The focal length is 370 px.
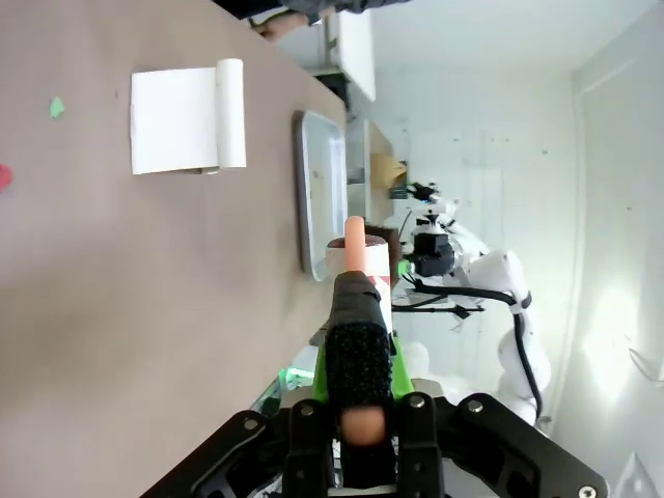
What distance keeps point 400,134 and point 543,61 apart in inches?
75.73

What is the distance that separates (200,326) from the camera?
44.0cm

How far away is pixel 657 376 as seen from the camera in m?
1.762

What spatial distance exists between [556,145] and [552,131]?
6.86 inches

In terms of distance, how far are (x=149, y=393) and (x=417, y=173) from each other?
4.331m

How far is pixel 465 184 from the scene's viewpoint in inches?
163.69

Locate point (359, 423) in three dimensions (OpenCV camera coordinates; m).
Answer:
(0.006, 0.045, 0.102)

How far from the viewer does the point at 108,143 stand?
0.921ft

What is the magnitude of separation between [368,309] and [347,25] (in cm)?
136.8

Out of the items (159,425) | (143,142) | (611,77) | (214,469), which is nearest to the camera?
(214,469)

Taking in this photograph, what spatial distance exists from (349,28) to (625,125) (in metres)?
2.613

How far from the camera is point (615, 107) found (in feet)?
8.005

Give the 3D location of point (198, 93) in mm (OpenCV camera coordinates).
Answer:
(-138, -171, 322)

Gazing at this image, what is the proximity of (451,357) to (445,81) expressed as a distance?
129.73 inches

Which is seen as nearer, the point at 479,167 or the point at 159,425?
the point at 159,425

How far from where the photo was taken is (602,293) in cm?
294.5

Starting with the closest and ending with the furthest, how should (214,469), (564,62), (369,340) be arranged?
(214,469), (369,340), (564,62)

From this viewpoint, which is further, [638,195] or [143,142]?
[638,195]

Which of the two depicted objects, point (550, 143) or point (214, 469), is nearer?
point (214, 469)

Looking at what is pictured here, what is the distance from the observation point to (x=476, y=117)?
3.923m

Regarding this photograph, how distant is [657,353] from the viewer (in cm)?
181.4

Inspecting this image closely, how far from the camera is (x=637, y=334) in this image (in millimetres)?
2147

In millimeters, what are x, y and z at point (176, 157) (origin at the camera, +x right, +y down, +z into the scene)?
(-157, -108, 329)
